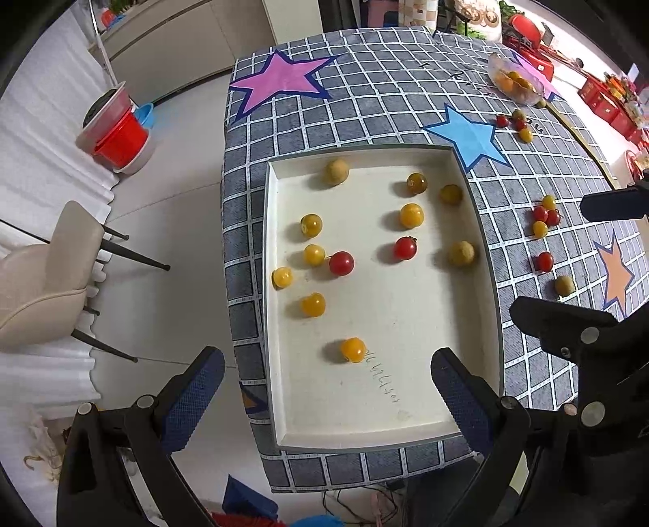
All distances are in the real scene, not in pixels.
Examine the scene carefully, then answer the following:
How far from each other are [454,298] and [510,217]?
0.13m

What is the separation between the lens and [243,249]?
261 millimetres

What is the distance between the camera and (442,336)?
0.22 meters

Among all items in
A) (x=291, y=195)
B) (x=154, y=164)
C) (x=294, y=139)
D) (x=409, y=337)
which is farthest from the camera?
(x=154, y=164)

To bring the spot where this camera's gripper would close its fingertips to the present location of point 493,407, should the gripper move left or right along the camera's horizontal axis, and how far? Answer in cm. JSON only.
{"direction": "right", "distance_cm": 5.4}

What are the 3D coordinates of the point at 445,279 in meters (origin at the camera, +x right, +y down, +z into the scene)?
(0.117, 0.002, 0.227)

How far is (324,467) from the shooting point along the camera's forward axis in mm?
199

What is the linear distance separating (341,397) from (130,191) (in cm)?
154.6

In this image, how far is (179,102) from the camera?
3.943 feet

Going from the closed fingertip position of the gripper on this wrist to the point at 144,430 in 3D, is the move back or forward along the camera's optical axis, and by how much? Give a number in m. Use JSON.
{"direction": "back", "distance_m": 0.082}

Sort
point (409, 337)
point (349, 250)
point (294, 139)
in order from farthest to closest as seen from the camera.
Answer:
point (294, 139), point (349, 250), point (409, 337)

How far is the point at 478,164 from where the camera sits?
0.26m

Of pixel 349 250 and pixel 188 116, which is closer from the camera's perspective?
pixel 349 250

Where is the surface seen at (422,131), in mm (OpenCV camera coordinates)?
(127, -192, 274)

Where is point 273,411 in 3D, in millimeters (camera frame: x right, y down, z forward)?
(-46, 117, 192)

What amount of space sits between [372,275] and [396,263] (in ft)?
0.09

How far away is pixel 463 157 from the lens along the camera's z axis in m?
0.26

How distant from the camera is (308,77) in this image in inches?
12.86

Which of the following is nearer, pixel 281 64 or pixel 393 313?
pixel 393 313

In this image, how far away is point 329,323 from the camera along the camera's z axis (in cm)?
23.0

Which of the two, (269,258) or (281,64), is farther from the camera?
(281,64)

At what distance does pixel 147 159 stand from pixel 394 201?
4.983 ft

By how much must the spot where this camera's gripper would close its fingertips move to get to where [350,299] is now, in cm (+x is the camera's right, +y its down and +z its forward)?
(2.2, -1.3, 10.3)

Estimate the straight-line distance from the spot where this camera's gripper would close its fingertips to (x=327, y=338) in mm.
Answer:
100

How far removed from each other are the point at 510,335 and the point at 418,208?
16.7 cm

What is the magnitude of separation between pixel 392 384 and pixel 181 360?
89.2 cm

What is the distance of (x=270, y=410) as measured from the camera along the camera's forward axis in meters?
0.19
